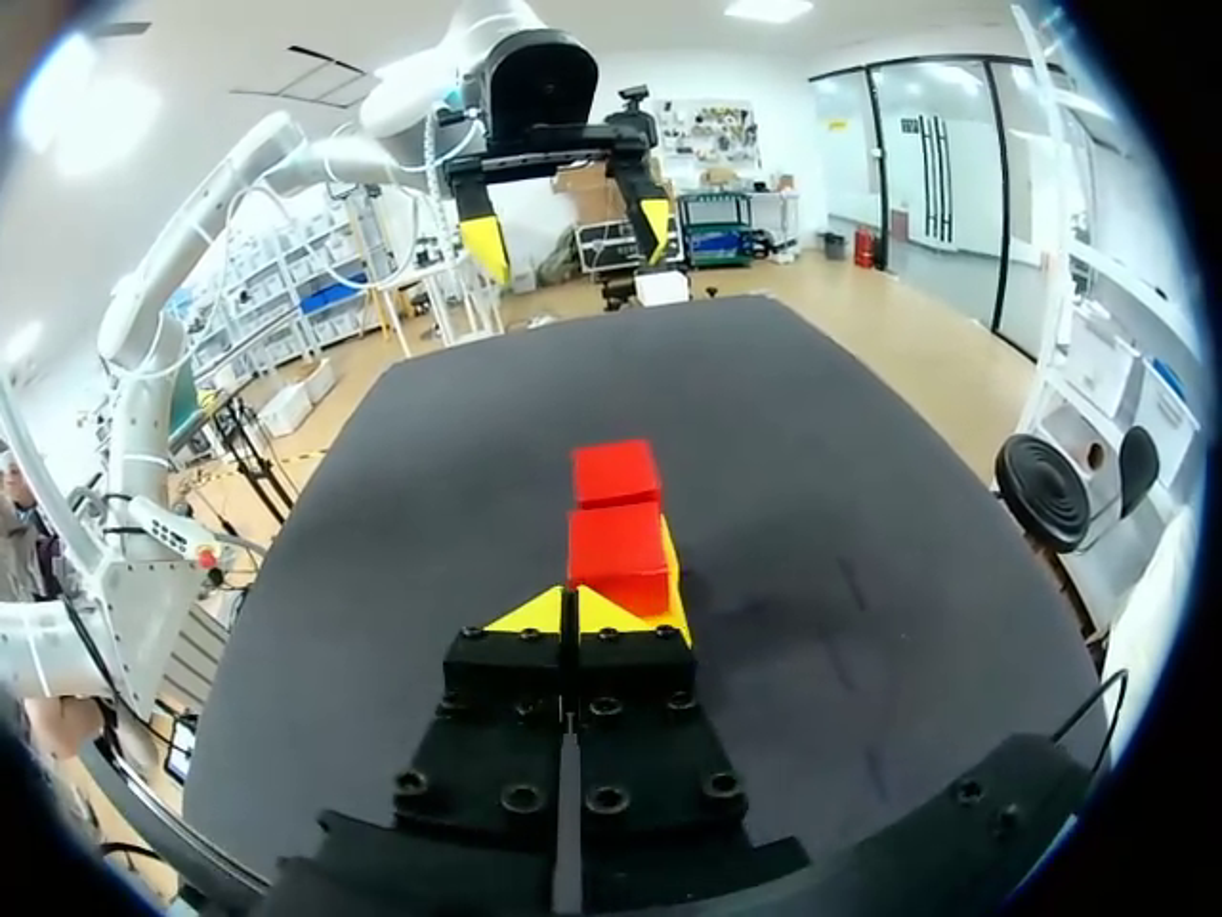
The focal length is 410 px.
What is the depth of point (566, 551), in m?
0.273
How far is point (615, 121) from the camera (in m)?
1.791
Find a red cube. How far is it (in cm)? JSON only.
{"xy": [613, 472], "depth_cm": 15.0}
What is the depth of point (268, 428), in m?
2.274
